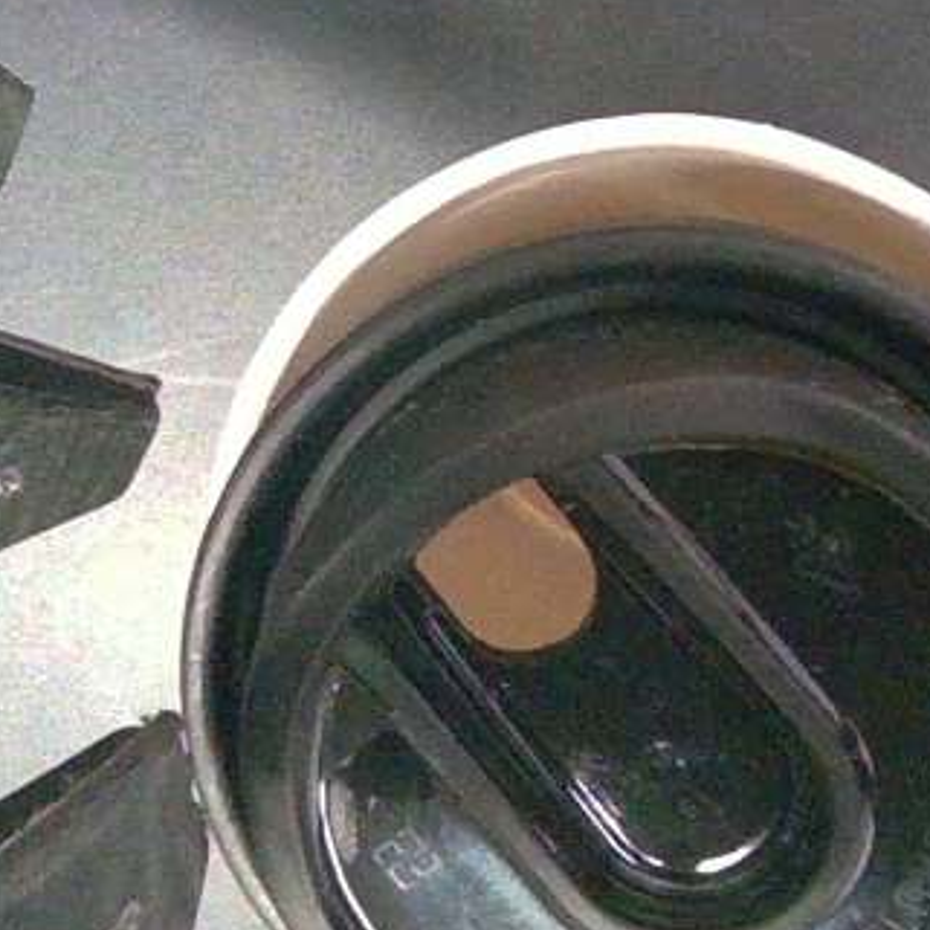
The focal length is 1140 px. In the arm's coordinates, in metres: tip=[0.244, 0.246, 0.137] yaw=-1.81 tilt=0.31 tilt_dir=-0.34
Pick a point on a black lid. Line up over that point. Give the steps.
Black lid: at (656, 650)
Spot straight below the gripper: (645, 771)
Gap right in the image: about 0.000 m
Gap up in the image: about 0.011 m
Image right, in the arm's axes = (cos(yaw), sin(yaw)) = (cos(-1.81), sin(-1.81)) = (-0.237, -0.972)
Image up, in the arm's axes = (-sin(yaw), cos(yaw)) = (0.972, -0.237)
Move = gap right * image right + gap up * image up = 0.000 * (-0.237, -0.972) + 0.011 * (0.972, -0.237) = (0.011, -0.003) m
Target = tip + move = (0.244, 0.246) + (0.011, -0.003) = (0.255, 0.243) m
Length of the move = sqrt(0.011^2 + (-0.003)^2) = 0.011 m
Lined up already (within 0.02 m)? 0.011 < 0.02, so yes
